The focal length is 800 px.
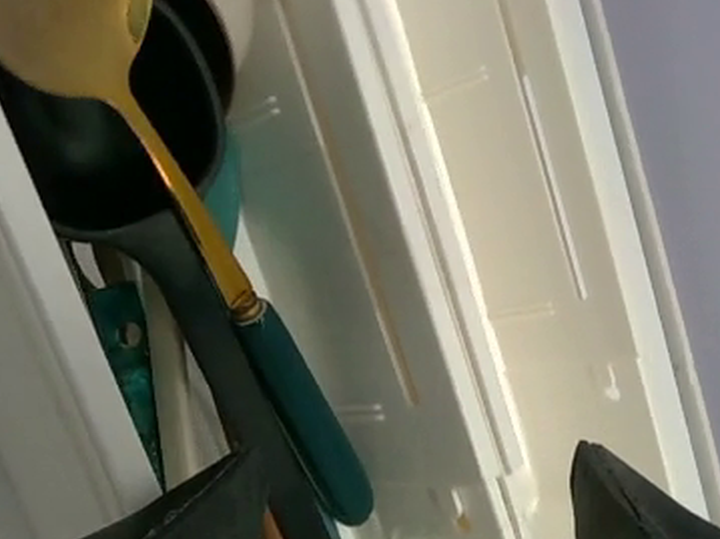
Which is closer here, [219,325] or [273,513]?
[219,325]

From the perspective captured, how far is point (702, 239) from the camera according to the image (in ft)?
1.477

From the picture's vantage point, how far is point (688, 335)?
1.539 ft

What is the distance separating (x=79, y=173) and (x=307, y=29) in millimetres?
73

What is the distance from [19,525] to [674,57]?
0.399 meters

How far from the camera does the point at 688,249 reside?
0.457 metres

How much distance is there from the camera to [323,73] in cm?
19.9

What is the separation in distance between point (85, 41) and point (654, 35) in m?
0.379

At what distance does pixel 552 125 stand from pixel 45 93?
173 mm

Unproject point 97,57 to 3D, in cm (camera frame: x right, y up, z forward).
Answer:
(-4.2, 3.4, 13.8)

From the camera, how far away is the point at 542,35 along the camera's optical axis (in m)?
0.263

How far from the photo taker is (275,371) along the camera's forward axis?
0.182 metres

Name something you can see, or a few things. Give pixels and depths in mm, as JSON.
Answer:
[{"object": "black spoon", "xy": [211, 343], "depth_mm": 177}, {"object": "teal handle", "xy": [301, 411], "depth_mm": 188}]

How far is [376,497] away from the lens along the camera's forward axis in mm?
229

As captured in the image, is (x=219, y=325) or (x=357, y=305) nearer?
(x=219, y=325)

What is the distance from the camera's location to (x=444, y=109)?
29.1 cm

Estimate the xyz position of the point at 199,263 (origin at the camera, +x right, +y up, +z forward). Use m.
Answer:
(-0.032, 0.001, 0.168)

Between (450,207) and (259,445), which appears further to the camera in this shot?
(450,207)
